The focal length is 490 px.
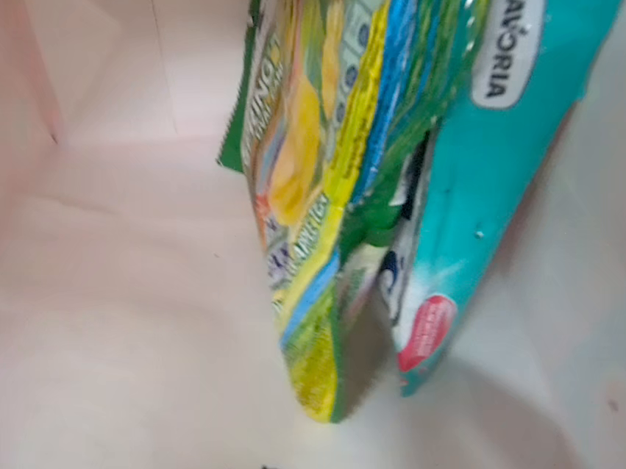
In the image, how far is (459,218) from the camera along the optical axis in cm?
15.4

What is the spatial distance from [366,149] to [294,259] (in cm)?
4.0

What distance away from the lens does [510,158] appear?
14.4cm

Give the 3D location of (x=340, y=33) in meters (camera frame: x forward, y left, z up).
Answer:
(0.123, -0.006, 0.047)

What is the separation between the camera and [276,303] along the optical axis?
0.16 m

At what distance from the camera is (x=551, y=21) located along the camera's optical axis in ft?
0.40

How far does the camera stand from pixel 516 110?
135 mm

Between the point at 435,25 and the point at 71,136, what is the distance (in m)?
0.27

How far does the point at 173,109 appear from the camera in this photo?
0.31 m

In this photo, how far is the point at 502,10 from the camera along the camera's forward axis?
0.391ft

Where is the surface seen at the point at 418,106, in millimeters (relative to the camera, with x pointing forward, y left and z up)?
(128, -26, 30)

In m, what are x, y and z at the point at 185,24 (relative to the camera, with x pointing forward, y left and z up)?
(0.305, 0.084, 0.126)

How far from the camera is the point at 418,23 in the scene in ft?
0.37

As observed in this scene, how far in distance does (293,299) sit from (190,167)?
15.1cm

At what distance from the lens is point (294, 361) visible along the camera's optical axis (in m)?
0.17
